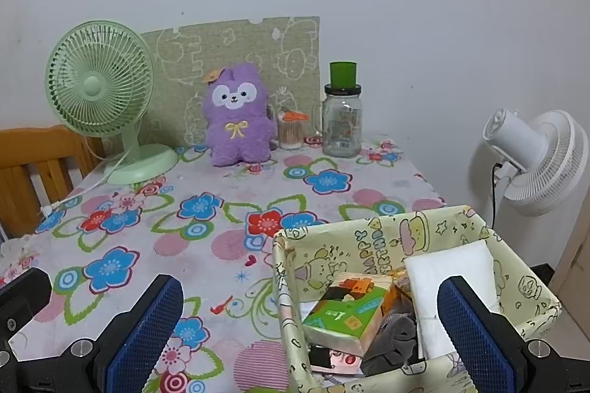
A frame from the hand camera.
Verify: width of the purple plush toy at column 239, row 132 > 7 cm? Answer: Yes.
